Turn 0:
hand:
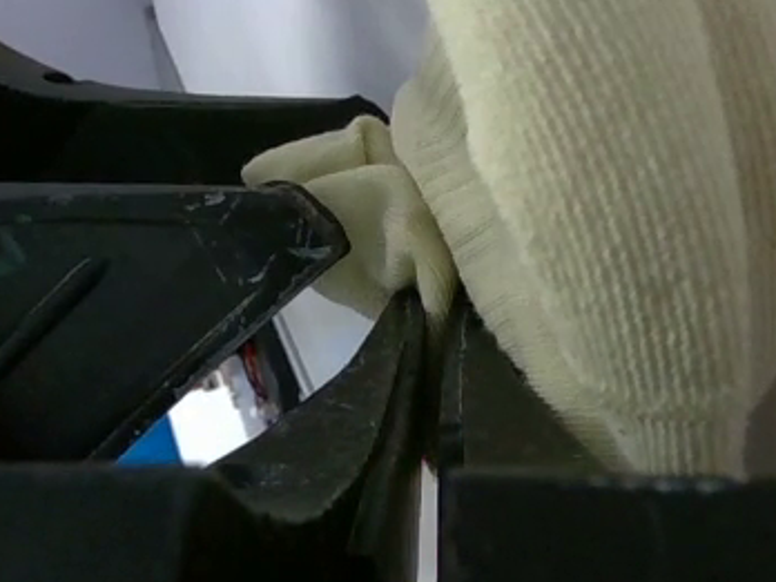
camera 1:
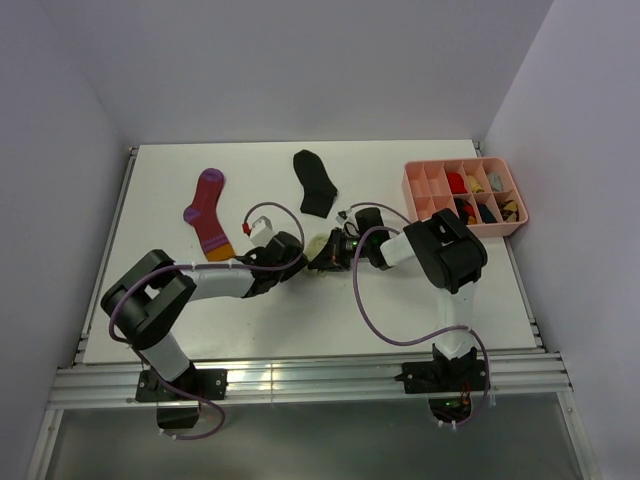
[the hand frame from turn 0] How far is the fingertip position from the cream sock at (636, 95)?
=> 8.9 cm
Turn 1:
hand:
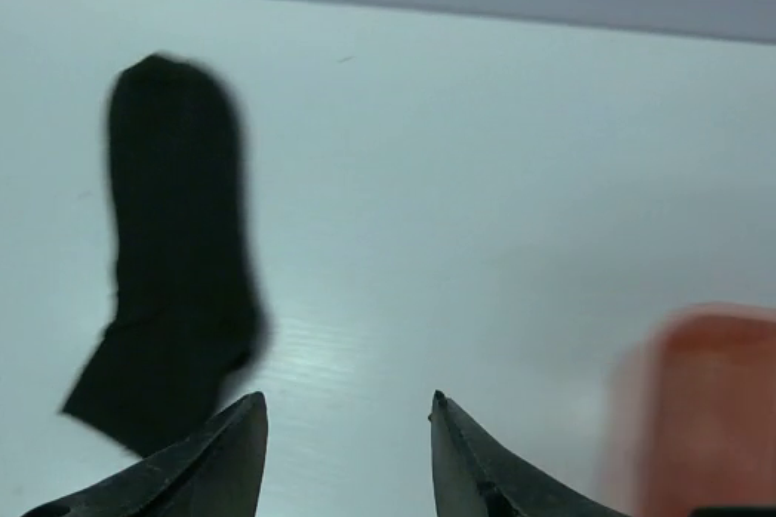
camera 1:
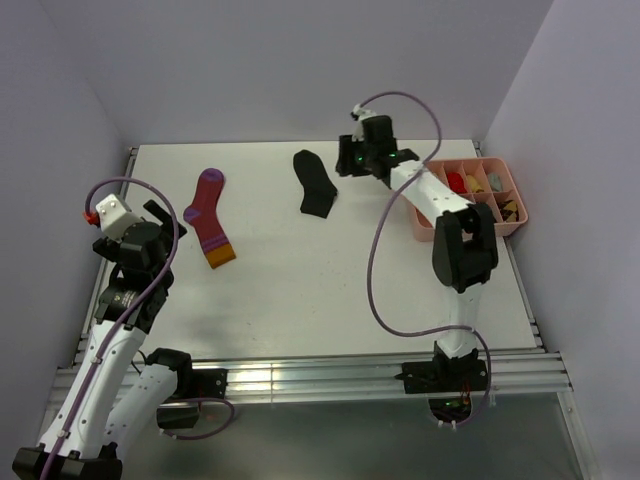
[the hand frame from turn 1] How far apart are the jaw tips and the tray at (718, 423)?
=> 24.6 cm
